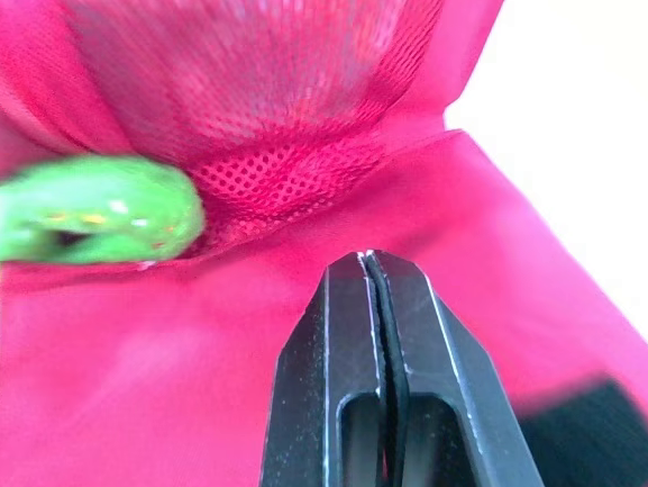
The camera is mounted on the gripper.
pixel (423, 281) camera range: 3.0 in.
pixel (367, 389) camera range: 2.2 in.
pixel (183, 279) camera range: 5.1 in.
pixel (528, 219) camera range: 5.6 in.
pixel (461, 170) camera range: 6.1 in.
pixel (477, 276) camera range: 5.0 in.
